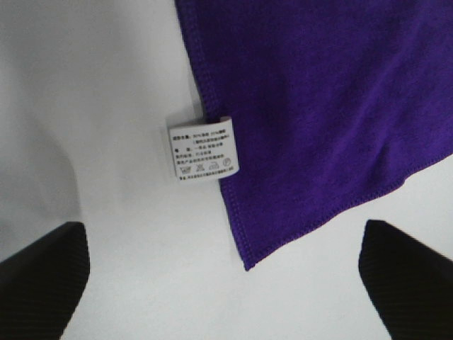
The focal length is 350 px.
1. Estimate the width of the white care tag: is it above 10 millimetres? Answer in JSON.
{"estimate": true}
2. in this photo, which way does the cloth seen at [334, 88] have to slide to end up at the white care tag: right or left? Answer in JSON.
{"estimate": "left"}
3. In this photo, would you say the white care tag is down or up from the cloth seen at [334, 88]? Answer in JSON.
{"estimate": "down"}
